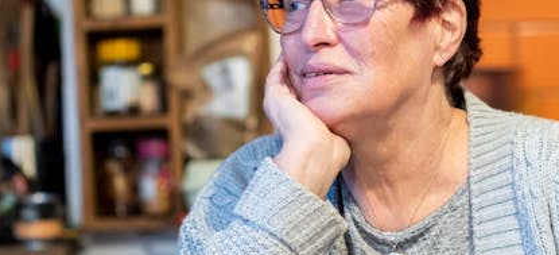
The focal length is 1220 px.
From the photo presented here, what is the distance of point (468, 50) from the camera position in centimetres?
149

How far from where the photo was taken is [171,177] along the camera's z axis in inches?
92.3

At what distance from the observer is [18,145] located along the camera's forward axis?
2.44m

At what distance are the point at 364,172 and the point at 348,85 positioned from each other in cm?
14

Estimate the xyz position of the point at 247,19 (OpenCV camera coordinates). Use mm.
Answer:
(-64, -212, 2417)

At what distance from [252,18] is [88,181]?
1.49ft

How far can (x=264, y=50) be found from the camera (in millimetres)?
2303

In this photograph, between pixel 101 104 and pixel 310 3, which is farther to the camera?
pixel 101 104

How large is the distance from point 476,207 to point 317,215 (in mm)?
200

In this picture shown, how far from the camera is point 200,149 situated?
7.57ft

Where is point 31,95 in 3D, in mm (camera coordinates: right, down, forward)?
(-502, -66, 2458)

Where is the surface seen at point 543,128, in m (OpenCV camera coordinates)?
(0.30, 0.00, 1.41)

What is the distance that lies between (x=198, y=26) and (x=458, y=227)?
1.16m

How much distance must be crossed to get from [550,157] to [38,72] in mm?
1410

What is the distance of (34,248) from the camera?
2219mm

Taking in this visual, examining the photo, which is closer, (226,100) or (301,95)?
(301,95)

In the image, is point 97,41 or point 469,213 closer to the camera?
point 469,213

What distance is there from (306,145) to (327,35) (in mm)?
120

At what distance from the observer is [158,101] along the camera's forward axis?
93.3 inches

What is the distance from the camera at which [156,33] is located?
244 centimetres

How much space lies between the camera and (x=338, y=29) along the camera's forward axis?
4.36 feet
